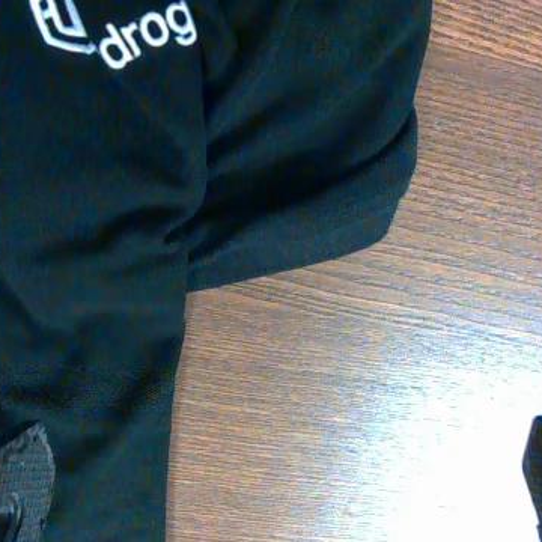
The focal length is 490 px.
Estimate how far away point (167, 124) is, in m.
0.148
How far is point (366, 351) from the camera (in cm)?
19.5
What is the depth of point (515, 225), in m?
0.190
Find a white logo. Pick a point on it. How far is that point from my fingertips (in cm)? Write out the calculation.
Where the fingertips would meet: pixel (286, 444), depth ≈ 9.5 cm
White logo: pixel (158, 27), depth ≈ 14.1 cm
Forward = object depth - fingertip depth = 14.1 - 9.5 = 4.6 cm
Right of the fingertips ≈ -3.7 cm
Down from the fingertips ≈ -10.4 cm
Total distance = √(forward² + right² + down²) = √(4.6² + (-3.7)² + (-10.4)²) = 12.0 cm
